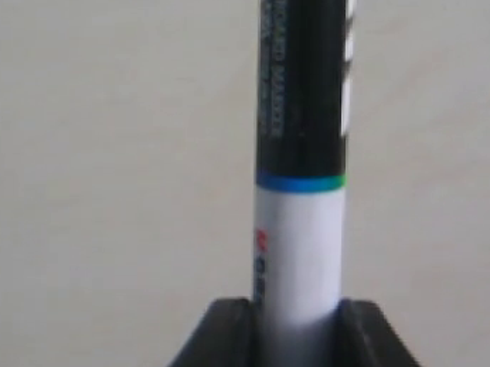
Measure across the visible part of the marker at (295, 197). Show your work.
True span ≈ 1.3 cm
Edges: (256, 196), (344, 199)
Span in the image = √((344 − 256)² + (199 − 196)²) = 88 px
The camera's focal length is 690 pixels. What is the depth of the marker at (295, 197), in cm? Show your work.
Depth = focal length × true span / span in the image = 690 × 1.3 / 88 = 10.2 cm
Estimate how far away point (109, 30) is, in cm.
23.2
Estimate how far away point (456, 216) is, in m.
0.22
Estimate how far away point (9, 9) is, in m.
0.24
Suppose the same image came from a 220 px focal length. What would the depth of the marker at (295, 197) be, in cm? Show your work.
Depth = focal length × true span / span in the image = 220 × 1.3 / 88 = 3.2 cm
